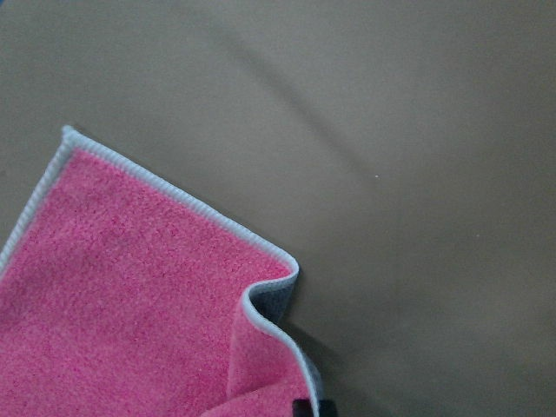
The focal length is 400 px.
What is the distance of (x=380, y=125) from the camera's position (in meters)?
0.198

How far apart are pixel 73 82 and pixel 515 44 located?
8.23 inches

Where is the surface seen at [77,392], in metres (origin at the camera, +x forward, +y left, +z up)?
(0.221, 0.111, -0.103)

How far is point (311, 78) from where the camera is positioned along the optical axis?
0.621 feet

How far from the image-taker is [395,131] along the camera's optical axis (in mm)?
199

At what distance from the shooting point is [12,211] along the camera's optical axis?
194mm

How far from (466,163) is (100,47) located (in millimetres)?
186

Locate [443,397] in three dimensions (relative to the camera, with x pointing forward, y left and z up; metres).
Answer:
(0.238, -0.099, -0.114)

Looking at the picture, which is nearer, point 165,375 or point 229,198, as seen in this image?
point 229,198

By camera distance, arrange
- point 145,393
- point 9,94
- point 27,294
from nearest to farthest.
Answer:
point 9,94 < point 27,294 < point 145,393

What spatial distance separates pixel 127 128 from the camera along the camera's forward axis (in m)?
0.189

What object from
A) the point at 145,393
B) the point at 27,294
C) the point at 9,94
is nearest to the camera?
the point at 9,94

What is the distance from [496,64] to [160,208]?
0.179m

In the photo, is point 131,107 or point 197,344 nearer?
point 131,107

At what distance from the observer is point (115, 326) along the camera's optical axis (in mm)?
213

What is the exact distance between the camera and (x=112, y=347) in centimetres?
21.6

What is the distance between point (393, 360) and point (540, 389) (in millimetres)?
95

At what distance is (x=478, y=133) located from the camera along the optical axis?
0.666 feet

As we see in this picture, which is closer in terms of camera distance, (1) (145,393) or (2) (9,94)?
(2) (9,94)

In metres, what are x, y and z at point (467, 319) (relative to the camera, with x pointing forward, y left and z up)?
(0.228, -0.108, -0.064)

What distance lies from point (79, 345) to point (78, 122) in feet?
0.385

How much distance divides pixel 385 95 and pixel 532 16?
78 millimetres

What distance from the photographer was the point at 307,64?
18.8cm
